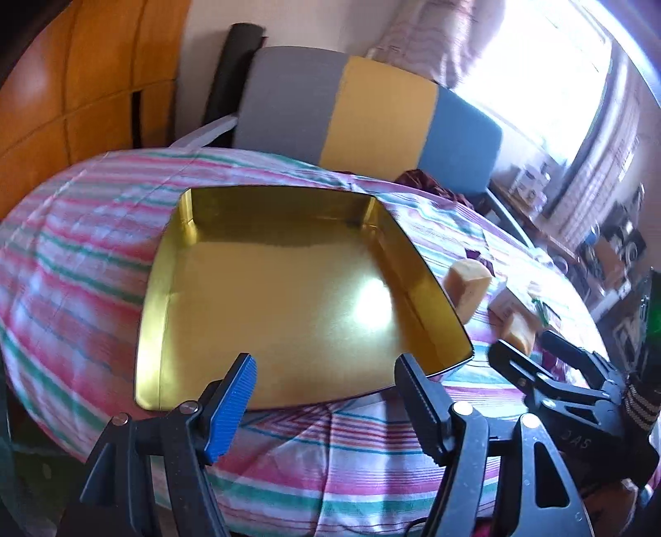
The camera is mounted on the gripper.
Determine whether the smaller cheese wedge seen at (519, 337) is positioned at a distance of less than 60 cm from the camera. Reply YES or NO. YES
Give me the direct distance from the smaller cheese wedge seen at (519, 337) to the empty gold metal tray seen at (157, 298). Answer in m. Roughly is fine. 0.43 m
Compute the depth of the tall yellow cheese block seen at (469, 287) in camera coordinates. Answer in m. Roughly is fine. 0.25 m
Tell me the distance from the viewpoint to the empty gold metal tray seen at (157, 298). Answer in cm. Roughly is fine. 19 cm
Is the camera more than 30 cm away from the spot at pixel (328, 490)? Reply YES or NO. NO
